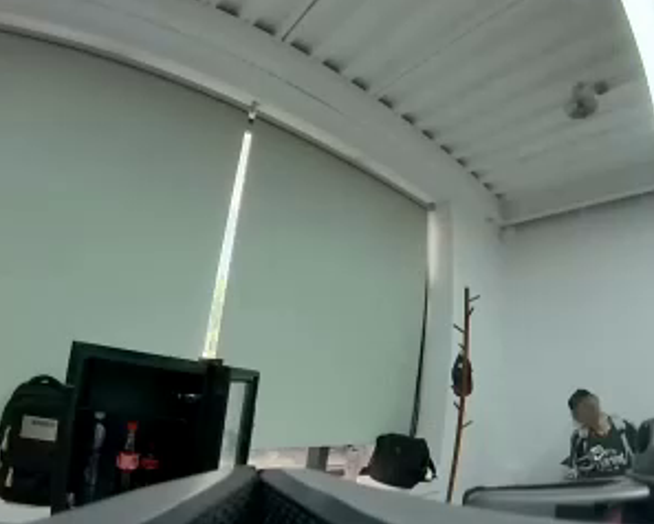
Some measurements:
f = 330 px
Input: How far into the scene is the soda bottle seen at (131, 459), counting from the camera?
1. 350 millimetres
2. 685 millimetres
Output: 2. 685 millimetres
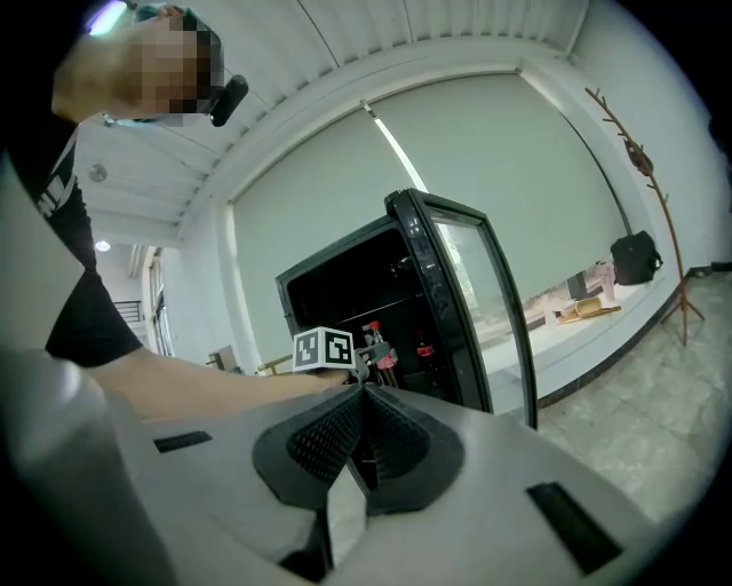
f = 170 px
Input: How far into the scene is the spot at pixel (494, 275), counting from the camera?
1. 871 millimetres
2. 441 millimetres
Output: 2. 441 millimetres
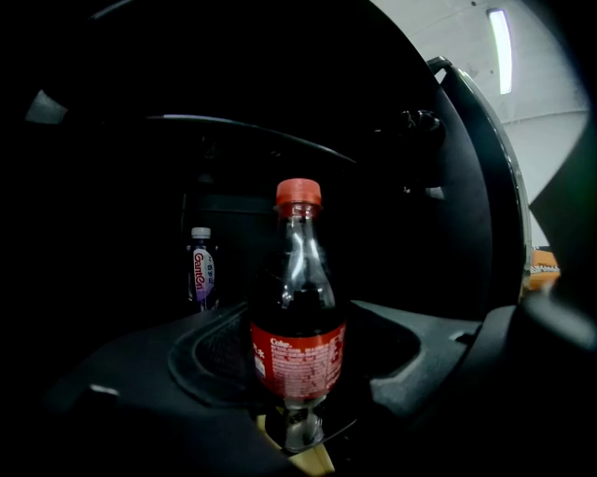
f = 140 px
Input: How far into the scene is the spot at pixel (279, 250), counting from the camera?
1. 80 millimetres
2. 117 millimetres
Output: 1. 80 millimetres
